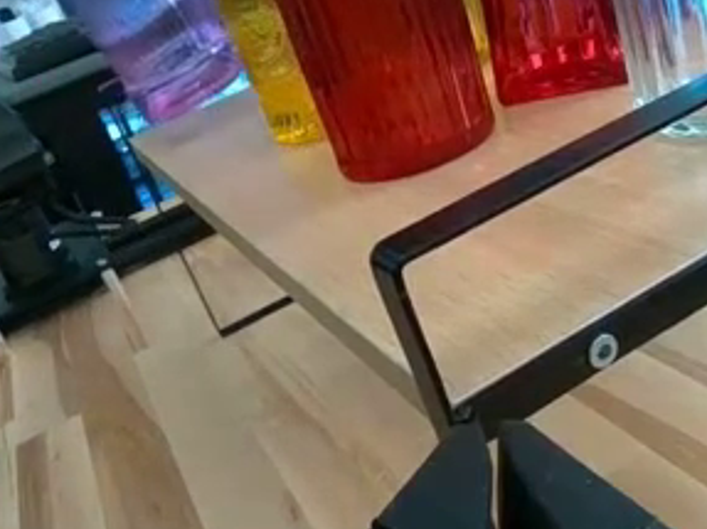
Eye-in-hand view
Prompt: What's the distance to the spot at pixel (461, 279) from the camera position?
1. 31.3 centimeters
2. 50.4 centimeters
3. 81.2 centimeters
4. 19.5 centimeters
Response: 4. 19.5 centimeters

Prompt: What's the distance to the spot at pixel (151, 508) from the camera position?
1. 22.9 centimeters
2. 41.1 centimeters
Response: 2. 41.1 centimeters

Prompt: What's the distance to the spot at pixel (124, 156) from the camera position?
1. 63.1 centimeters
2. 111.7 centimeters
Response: 2. 111.7 centimeters

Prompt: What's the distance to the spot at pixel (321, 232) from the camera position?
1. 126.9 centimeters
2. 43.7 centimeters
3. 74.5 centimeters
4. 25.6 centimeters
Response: 4. 25.6 centimeters

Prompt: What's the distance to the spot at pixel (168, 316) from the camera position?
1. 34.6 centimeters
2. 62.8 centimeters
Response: 2. 62.8 centimeters

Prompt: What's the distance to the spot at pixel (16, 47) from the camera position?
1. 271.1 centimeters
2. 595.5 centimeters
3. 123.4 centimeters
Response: 3. 123.4 centimeters

